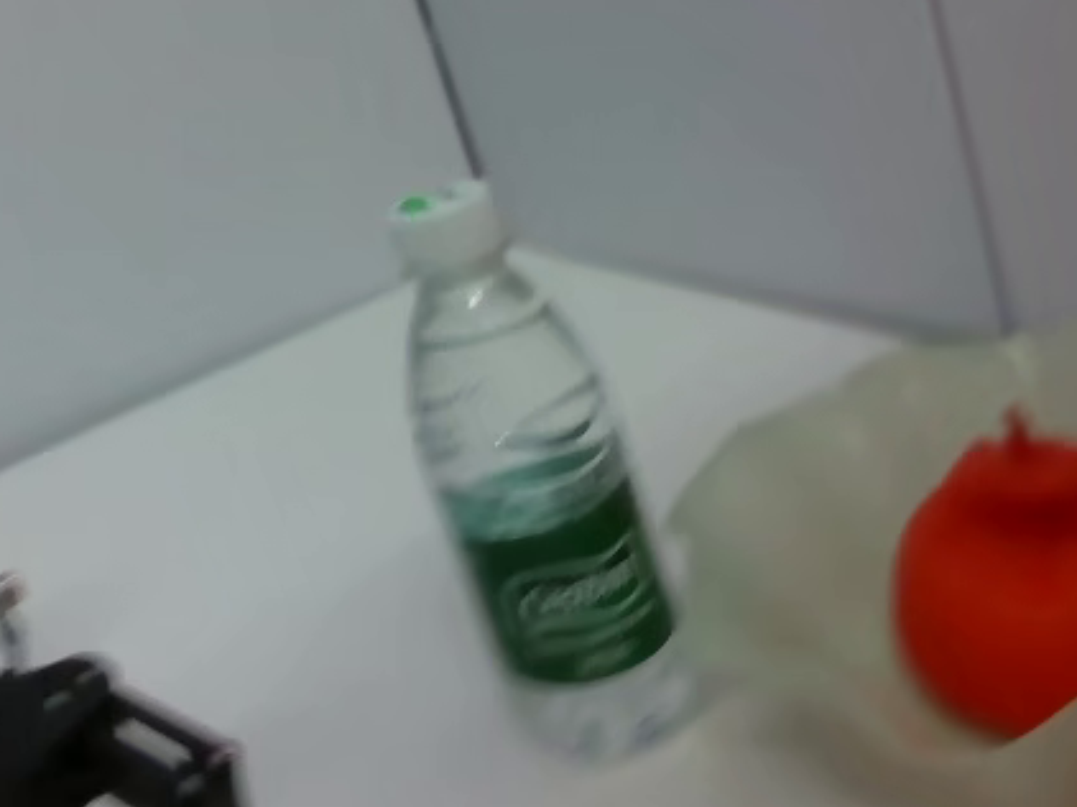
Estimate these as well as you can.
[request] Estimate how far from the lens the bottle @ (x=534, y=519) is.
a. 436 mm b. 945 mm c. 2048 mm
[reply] a
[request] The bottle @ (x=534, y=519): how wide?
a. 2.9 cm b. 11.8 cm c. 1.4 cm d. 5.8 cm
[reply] d
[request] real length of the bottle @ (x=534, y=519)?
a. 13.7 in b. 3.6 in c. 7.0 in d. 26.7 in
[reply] c
